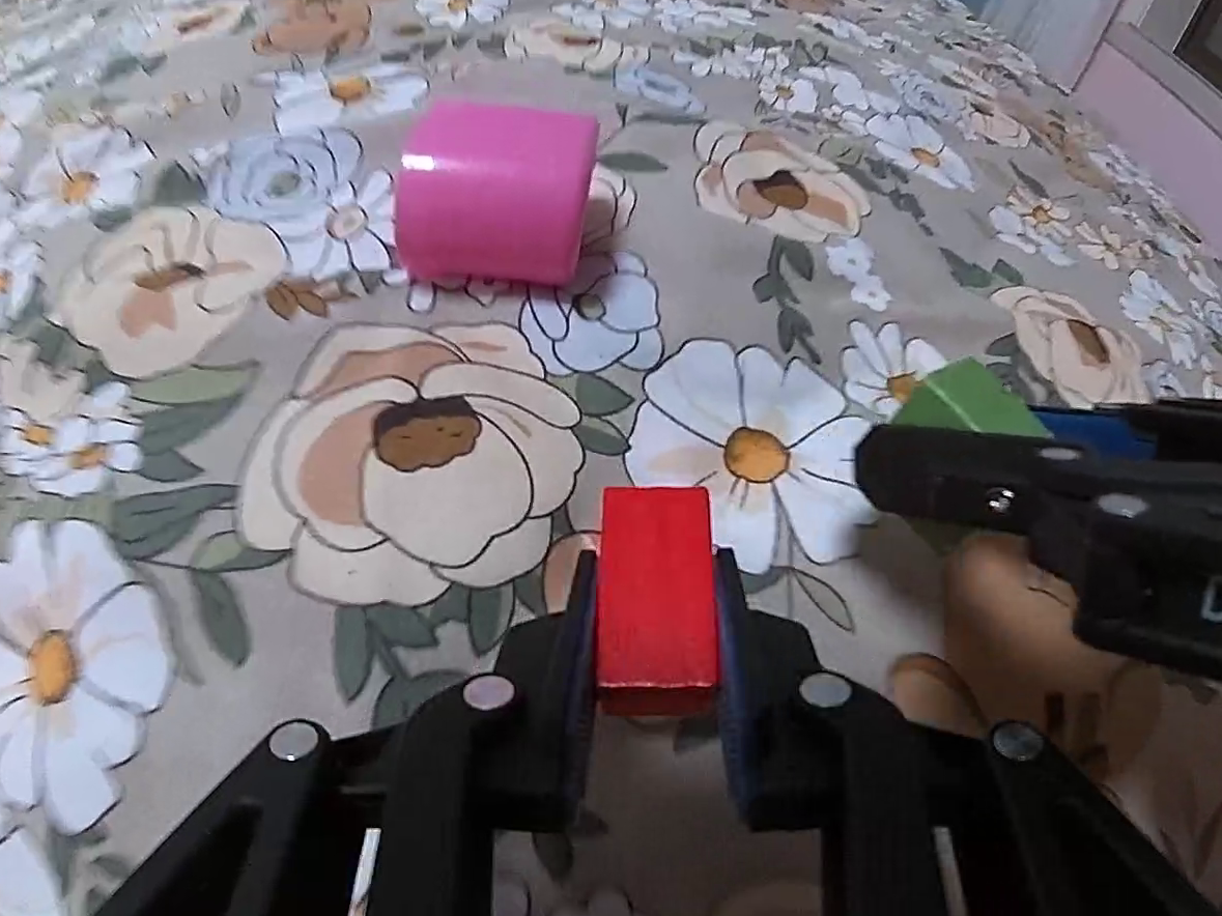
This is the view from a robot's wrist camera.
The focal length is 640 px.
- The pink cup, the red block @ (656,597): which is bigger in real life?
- The pink cup.
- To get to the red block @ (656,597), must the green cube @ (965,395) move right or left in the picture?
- Left.
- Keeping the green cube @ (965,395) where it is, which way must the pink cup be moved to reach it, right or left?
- Right.
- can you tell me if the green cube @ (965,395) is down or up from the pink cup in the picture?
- Down.
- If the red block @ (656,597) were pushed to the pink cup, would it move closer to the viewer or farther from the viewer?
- Farther.
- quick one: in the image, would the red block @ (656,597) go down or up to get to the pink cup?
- Up.
